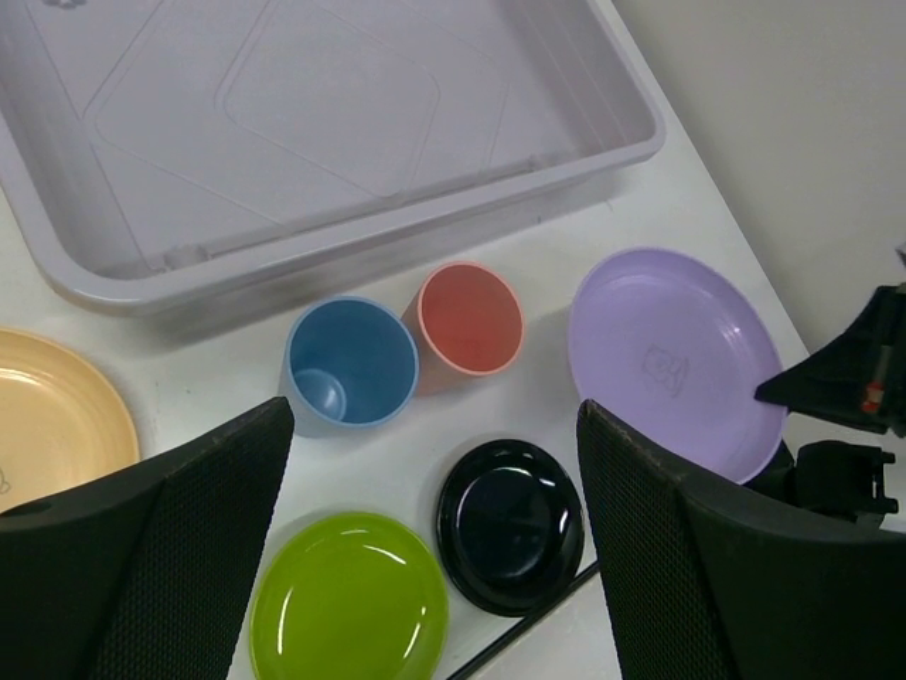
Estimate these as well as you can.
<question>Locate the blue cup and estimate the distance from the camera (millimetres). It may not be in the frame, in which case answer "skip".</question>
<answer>350,364, 441 mm</answer>
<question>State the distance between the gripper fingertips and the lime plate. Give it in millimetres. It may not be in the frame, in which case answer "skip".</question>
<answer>332</answer>
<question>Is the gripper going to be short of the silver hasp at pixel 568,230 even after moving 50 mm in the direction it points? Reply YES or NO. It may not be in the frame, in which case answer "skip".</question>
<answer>skip</answer>
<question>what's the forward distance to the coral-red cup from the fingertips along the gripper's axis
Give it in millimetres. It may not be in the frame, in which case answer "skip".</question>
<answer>225</answer>
